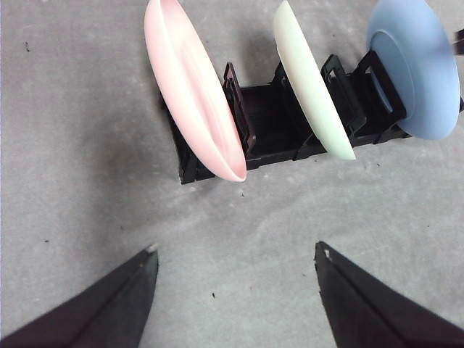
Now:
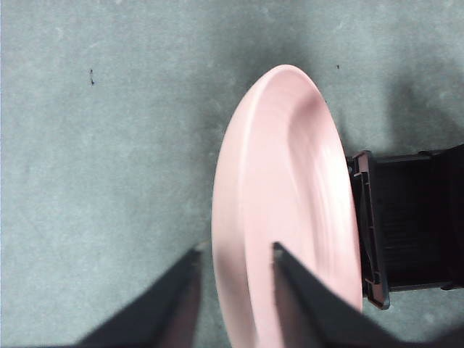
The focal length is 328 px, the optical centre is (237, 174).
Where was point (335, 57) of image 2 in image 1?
[204, 36]
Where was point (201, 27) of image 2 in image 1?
[110, 17]
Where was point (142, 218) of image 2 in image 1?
[80, 137]
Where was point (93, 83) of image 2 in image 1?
[28, 51]
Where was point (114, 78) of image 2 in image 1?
[46, 47]
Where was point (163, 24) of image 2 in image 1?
[81, 15]
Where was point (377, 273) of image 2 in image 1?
[247, 126]
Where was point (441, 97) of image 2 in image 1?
[272, 58]
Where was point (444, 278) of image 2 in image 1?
[292, 148]
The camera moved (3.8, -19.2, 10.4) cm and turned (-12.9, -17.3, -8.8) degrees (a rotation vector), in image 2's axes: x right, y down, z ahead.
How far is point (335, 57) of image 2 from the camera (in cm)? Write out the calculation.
Same point in image 1: (204, 36)
Lens distortion: small
With the camera's turn undone = (204, 36) rotated by (12.9, 17.3, 8.8) degrees = (338, -63)
Disparity in y = -63 − 57 = -120 px
Pixels from centre = -63 − 174 = -237 px
Depth = (focal length × move down − pixels from centre × move ahead) ÷ disparity = (328 × (-19.2) − (-237) × 10.4) ÷ (-120) = (-6297.6 − (-2464.8)) ÷ (-120) = -3832.8 ÷ (-120) = 31.9 cm
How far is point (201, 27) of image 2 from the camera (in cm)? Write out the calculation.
Same point in image 1: (110, 17)
Lens distortion: small
With the camera's turn undone = (110, 17) rotated by (12.9, 17.3, 8.8) degrees = (237, -85)
Disparity in y = -85 − 27 = -112 px
Pixels from centre = -85 − 174 = -259 px
Depth = (focal length × move down − pixels from centre × move ahead) ÷ disparity = (328 × (-19.2) − (-259) × 10.4) ÷ (-112) = (-6297.6 − (-2693.6)) ÷ (-112) = -3604 ÷ (-112) = 32.2 cm
